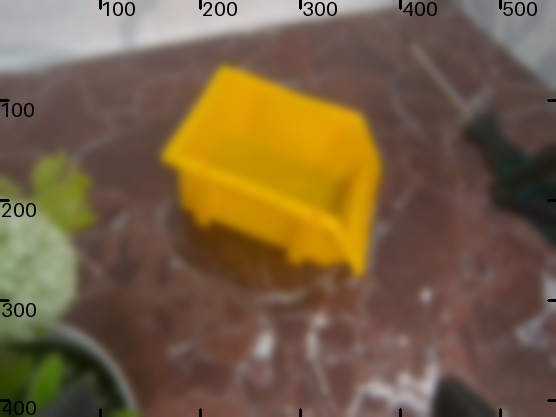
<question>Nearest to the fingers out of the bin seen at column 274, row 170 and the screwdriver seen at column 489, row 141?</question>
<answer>Measured against the bin seen at column 274, row 170 and the screwdriver seen at column 489, row 141, the gripper tips sit closer to the screwdriver.</answer>
